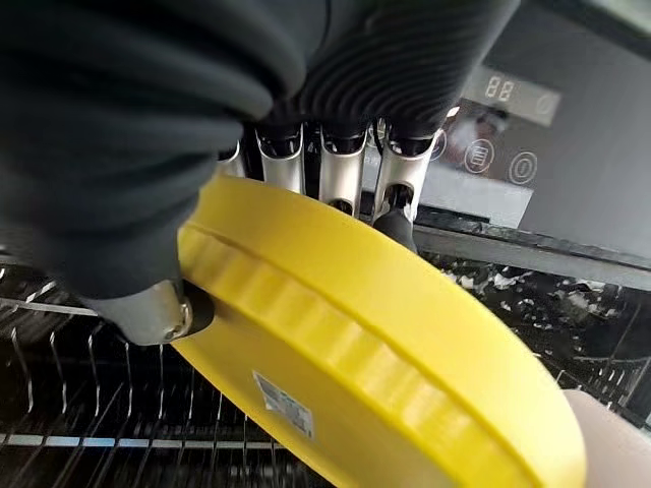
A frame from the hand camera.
From the look of it, the spot at [352, 160] is 13.5 centimeters from the camera.
In camera coordinates, the spot at [287, 265] has a depth of 8.4 centimeters.
Measured from the camera, the spot at [286, 160] sits behind the spot at [255, 201] by 3.2 centimeters.
A straight line from the spot at [219, 349] to the spot at [286, 160] would be 8.3 centimeters long.
